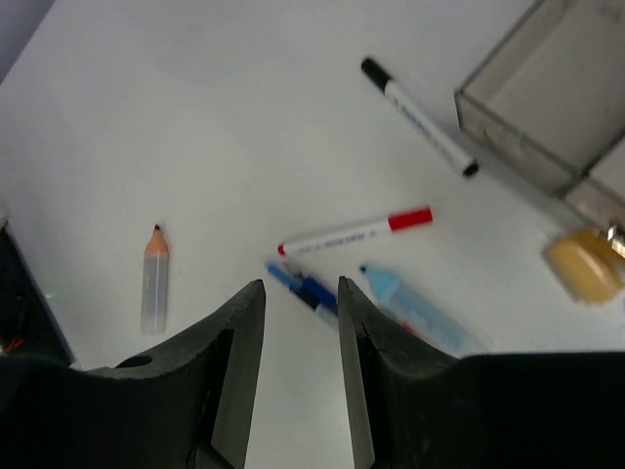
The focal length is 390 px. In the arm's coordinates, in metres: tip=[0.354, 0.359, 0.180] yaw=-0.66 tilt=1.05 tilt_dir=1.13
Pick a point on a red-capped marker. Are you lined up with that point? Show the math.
Red-capped marker: pixel (417, 217)
Where the gripper would land if lowered straight down: (378, 288)
Gap right in the image ≈ 0.029 m
Gap up in the image ≈ 0.049 m
Image right, in the arm's axes = (cos(yaw), sin(yaw)) = (cos(-0.66), sin(-0.66)) = (0.790, -0.613)
Image up, in the arm's axes = (-sin(yaw), cos(yaw)) = (0.613, 0.790)
Move = gap right · image right + gap up · image up = 0.029 · (0.790, -0.613) + 0.049 · (0.613, 0.790) = (0.053, 0.021) m
Goal = tip + move = (0.354, 0.359) + (0.053, 0.021) = (0.407, 0.380) m
Distance to move = √(0.053² + 0.021²) = 0.057 m
Lined up (within 0.02 m)? 0.057 ≥ 0.02, so no
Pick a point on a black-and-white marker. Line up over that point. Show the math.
Black-and-white marker: pixel (447, 149)
Where the gripper would land if lowered straight down: (378, 288)
Gap right in the image ≈ 0.052 m
Gap up in the image ≈ 0.096 m
Image right, in the arm's axes = (cos(yaw), sin(yaw)) = (cos(-0.66), sin(-0.66)) = (0.790, -0.613)
Image up, in the arm's axes = (-sin(yaw), cos(yaw)) = (0.613, 0.790)
Move = gap right · image right + gap up · image up = 0.052 · (0.790, -0.613) + 0.096 · (0.613, 0.790) = (0.100, 0.044) m
Goal = tip + move = (0.354, 0.359) + (0.100, 0.044) = (0.454, 0.403) m
Distance to move = √(0.100² + 0.044²) = 0.109 m
Lined up already (within 0.02 m)? 0.109 ≥ 0.02, so no
